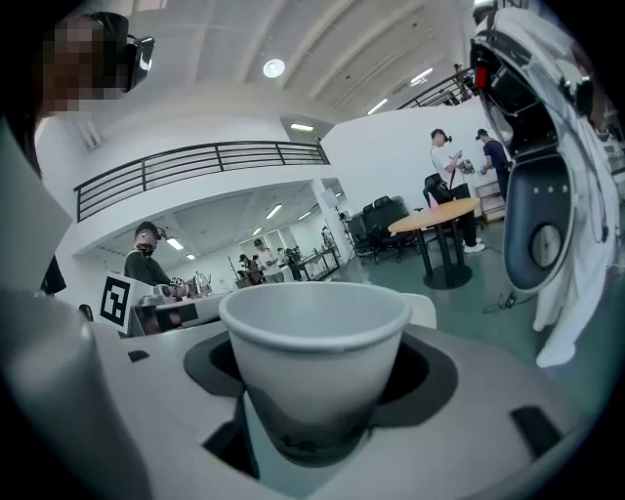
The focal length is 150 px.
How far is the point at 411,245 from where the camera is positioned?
2512mm

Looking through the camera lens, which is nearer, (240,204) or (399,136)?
(399,136)

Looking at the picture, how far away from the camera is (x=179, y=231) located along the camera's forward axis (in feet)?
9.748

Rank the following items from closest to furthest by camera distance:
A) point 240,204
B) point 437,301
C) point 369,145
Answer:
point 437,301, point 369,145, point 240,204

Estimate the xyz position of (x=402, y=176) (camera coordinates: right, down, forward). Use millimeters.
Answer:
(1872, -1521, 2669)

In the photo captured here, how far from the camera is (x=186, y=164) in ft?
6.570

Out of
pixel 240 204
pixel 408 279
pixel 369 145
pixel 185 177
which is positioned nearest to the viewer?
pixel 408 279

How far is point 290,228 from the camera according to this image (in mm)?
5744

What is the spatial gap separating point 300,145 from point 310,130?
2929 millimetres

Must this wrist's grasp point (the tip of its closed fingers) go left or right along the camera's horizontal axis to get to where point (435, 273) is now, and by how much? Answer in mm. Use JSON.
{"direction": "right", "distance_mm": 1431}

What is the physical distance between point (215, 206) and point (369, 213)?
3.400 metres

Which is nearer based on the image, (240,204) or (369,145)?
(369,145)

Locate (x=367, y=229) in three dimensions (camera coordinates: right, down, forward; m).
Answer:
(1.180, -0.404, 3.133)

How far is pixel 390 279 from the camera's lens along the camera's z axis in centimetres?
188.4

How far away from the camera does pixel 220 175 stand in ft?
7.280

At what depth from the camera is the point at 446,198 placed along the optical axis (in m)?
1.549

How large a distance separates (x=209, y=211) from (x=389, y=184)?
13.606ft

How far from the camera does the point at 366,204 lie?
11.735 feet

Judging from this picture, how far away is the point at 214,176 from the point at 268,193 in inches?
63.94

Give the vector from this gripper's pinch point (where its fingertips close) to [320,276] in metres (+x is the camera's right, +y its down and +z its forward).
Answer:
(0.163, 0.598, 3.225)

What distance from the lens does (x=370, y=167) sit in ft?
10.284

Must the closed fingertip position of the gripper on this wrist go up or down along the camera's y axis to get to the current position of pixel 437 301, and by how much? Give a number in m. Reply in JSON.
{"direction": "down", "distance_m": 0.427}

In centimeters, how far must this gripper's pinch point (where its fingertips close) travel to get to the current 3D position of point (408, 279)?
198.2

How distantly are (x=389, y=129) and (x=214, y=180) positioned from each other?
11.904ft

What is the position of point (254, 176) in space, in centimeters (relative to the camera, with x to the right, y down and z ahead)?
(-116.1, -140.8, 261.0)

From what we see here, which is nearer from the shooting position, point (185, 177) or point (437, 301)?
point (437, 301)

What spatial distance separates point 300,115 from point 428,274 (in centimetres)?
547.8
